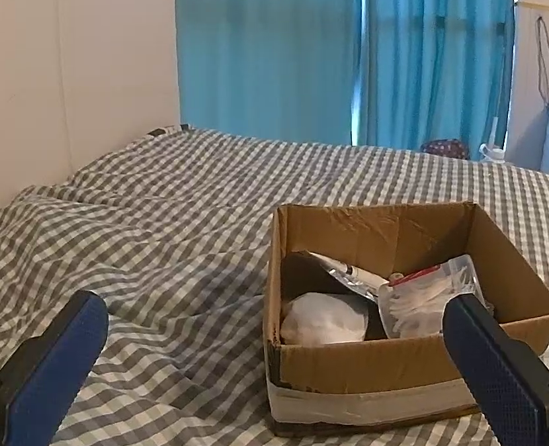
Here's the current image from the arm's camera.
depth of the spot at pixel <340, 396> - 24 cm.
the spot at pixel <92, 122> camera distance - 66 cm.
the spot at pixel <407, 147> vs the spot at pixel <547, 184> nearer camera - The spot at pixel <547, 184>.
viewer distance to the spot at pixel <218, 92> - 110 cm.
the spot at pixel <260, 426> camera range - 27 cm.
distance from camera to the spot at pixel <108, 267> - 42 cm.
